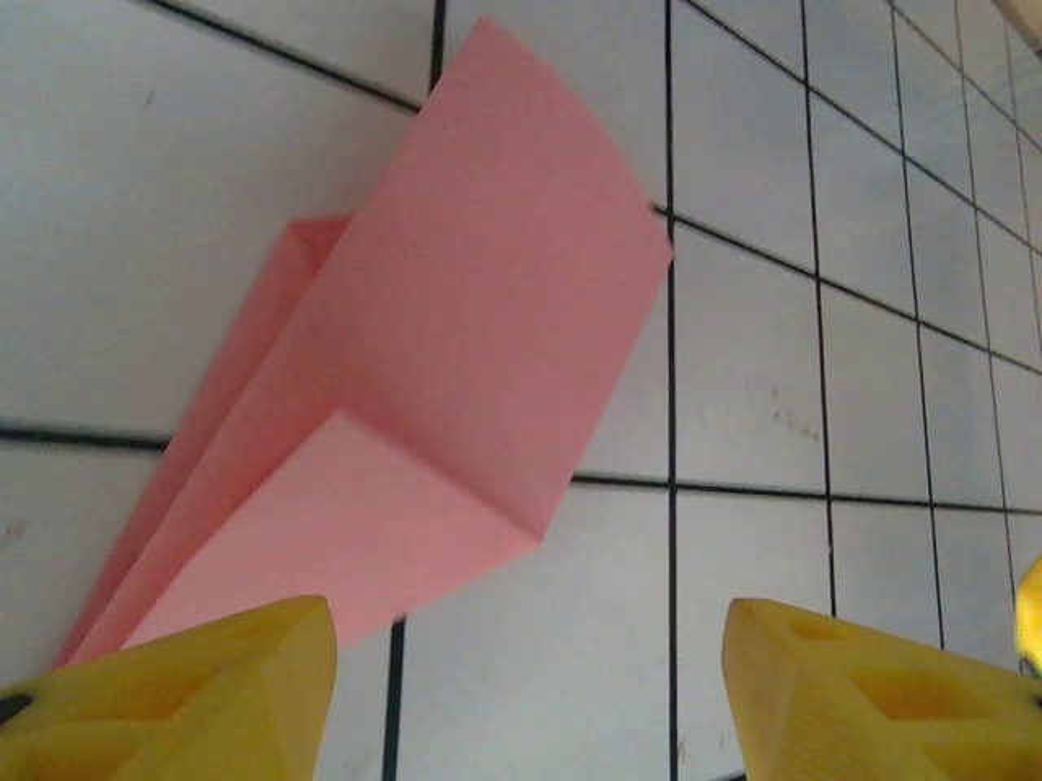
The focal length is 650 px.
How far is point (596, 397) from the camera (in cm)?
19.8
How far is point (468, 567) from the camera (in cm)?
17.2
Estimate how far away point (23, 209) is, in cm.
12.6
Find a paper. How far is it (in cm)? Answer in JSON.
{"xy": [533, 285], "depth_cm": 18.0}
